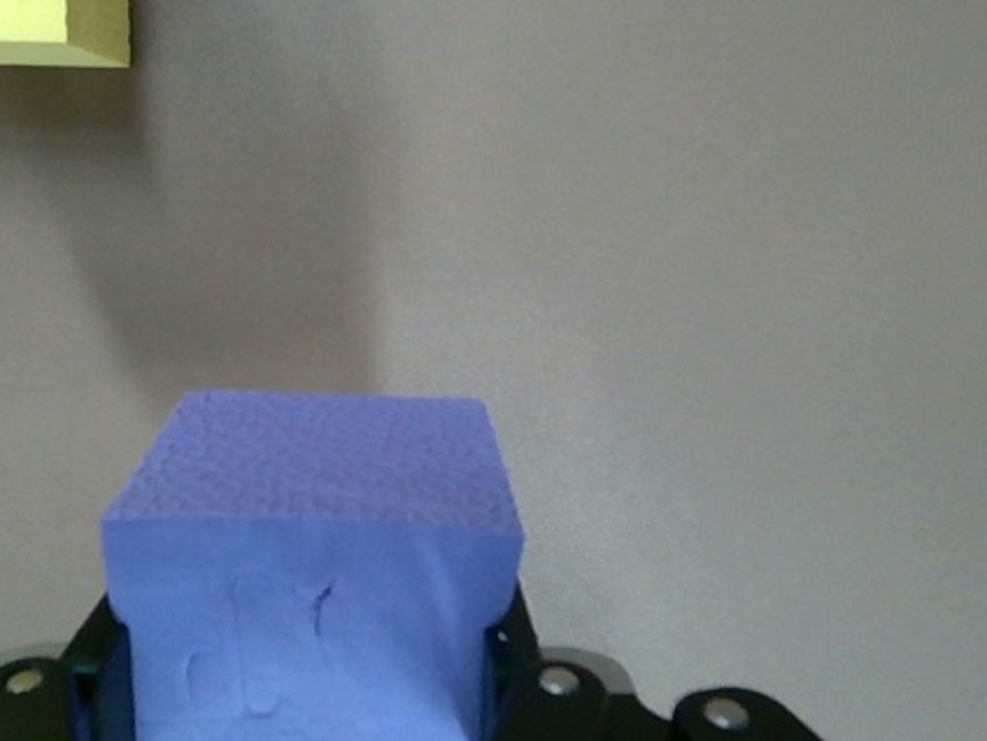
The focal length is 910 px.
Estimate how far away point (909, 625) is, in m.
0.279
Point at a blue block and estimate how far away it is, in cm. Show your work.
Pixel: (313, 551)
Endpoints: (119, 616), (501, 616)
Apparent span = 501 - 119 = 382 px
Real span ≈ 5.5 cm
Distance = focal length * real span / apparent span = 910 * 5.5 / 382 = 13.1 cm
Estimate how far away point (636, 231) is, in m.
0.256
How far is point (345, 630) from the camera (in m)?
0.130
